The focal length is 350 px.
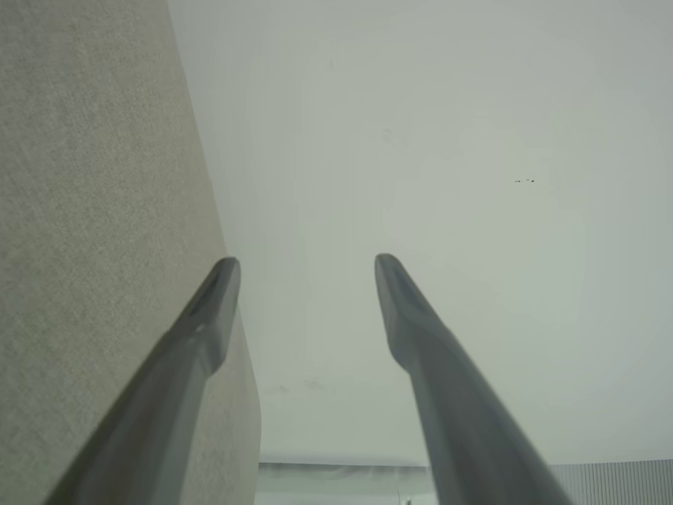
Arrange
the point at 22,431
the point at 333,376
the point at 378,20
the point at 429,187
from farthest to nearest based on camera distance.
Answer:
the point at 333,376 → the point at 429,187 → the point at 378,20 → the point at 22,431

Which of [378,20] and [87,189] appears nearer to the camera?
[87,189]

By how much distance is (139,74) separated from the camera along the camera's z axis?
0.226 m

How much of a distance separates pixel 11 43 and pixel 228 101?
42.6 centimetres

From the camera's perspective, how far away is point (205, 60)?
1.620ft

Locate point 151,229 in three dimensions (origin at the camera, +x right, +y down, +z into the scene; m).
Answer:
(-0.132, -0.017, 0.240)

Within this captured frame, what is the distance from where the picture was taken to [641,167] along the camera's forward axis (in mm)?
614

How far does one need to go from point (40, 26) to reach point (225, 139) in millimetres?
429

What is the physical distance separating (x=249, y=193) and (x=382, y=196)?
24.3 centimetres

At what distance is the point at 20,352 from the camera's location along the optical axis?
14.1 centimetres

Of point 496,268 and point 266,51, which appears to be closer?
point 266,51

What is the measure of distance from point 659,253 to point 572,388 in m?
0.401

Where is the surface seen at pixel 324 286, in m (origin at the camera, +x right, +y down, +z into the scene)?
(-0.028, 0.074, 0.748)

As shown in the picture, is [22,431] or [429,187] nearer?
[22,431]

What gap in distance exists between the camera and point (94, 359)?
184 millimetres

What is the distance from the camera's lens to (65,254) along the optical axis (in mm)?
163

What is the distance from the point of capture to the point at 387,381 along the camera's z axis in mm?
935

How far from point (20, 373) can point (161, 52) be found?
241 mm

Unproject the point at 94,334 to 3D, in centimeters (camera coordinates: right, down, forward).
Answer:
(-13.5, 4.6, 18.4)

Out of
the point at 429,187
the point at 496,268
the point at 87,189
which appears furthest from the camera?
the point at 496,268

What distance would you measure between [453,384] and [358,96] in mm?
536

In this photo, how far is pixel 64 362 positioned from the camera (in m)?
0.165

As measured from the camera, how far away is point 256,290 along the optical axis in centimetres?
74.8
